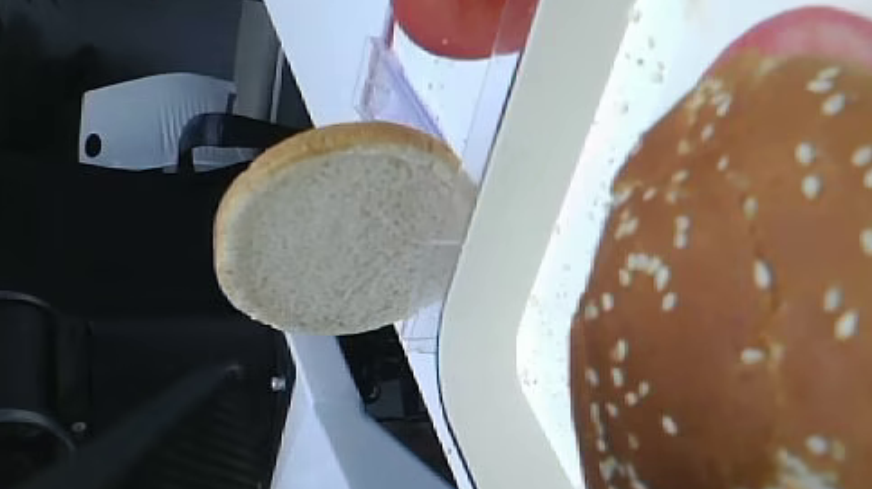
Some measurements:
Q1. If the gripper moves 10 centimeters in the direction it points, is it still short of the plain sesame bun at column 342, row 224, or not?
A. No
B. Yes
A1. B

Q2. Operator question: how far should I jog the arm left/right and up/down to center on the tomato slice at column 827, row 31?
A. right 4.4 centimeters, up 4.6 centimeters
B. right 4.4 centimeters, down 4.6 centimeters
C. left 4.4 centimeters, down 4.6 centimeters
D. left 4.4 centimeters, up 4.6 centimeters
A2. A

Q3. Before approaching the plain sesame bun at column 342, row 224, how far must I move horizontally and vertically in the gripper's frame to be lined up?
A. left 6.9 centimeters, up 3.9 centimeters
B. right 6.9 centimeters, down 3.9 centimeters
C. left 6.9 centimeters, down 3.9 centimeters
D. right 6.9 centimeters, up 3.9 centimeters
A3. C

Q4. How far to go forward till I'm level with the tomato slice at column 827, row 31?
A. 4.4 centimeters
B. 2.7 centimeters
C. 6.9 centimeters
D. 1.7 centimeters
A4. A

